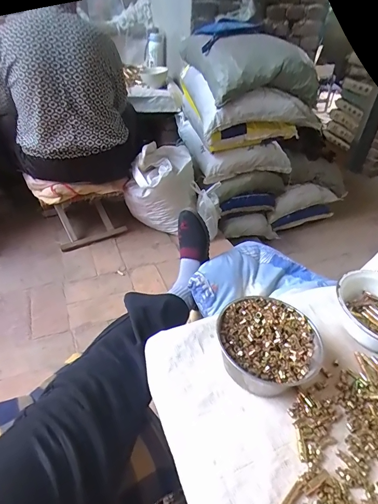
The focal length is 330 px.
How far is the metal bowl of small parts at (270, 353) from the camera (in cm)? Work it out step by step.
Endpoints: (220, 345), (323, 345)
Physical span ≈ 16.3 cm
Span in pixels = 323 - 220 = 103 px
Depth = focal length × physical span / span in pixels = 330 × 16.3 / 103 = 52.2 cm
